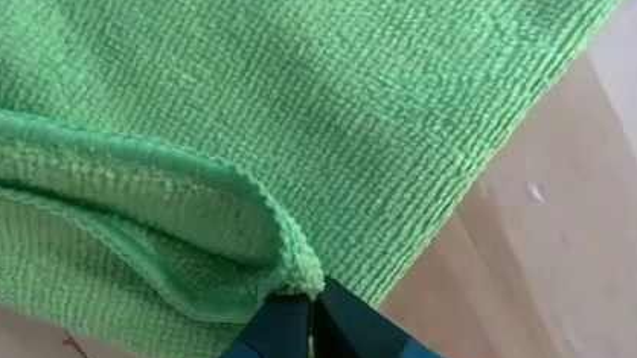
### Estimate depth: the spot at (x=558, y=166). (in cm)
12.6 cm.

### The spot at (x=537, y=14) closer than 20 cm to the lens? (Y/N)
Y.

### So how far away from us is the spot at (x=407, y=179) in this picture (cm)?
11.7 cm.

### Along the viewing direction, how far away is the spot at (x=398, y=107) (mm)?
118 mm.

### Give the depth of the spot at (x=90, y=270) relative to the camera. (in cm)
11.1 cm.

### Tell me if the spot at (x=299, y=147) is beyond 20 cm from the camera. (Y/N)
N.

